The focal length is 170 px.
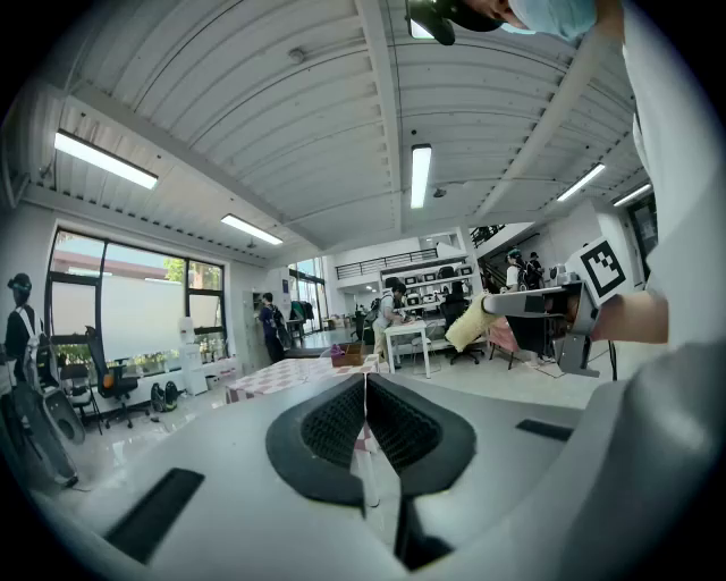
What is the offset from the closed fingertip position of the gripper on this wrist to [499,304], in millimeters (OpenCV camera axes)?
(161, -35, 70)

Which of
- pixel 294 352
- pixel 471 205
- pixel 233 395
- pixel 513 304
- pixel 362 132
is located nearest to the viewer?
pixel 513 304

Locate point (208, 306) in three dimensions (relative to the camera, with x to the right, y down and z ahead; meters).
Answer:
(-3.504, 0.390, 3.051)

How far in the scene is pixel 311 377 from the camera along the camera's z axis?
880 mm

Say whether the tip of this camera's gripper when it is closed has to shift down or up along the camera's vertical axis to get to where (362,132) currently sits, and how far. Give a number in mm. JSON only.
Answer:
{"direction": "up", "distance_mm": 1714}

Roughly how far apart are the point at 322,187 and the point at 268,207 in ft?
2.999

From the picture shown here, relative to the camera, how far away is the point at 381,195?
261.2cm

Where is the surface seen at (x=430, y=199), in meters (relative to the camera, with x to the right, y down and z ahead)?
(1.230, -1.683, 2.845)

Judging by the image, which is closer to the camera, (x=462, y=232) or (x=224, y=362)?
(x=224, y=362)

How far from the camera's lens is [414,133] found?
144.2 centimetres

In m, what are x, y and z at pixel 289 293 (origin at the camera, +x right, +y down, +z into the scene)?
(-2.468, 0.123, 5.410)

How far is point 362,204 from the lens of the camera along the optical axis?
2.845 m

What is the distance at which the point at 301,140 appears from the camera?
4.577ft

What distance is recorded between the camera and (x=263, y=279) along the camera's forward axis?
179.35 inches

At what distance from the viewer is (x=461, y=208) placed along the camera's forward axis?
3215mm

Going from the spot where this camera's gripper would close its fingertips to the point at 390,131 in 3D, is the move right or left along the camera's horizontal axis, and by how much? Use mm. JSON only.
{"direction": "right", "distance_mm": 248}

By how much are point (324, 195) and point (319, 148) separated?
0.901 metres

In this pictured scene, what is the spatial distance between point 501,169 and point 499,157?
0.350m

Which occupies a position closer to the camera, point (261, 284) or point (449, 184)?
point (449, 184)

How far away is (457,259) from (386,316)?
6.658 feet

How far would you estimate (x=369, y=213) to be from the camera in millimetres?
3197

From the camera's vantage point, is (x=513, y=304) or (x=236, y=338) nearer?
(x=513, y=304)

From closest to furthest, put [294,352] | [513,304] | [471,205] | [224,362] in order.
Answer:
[513,304] → [224,362] → [471,205] → [294,352]

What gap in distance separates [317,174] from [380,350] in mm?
2825

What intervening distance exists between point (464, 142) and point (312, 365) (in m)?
2.879

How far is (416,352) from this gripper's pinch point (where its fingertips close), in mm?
3254

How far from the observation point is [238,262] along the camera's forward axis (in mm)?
3740
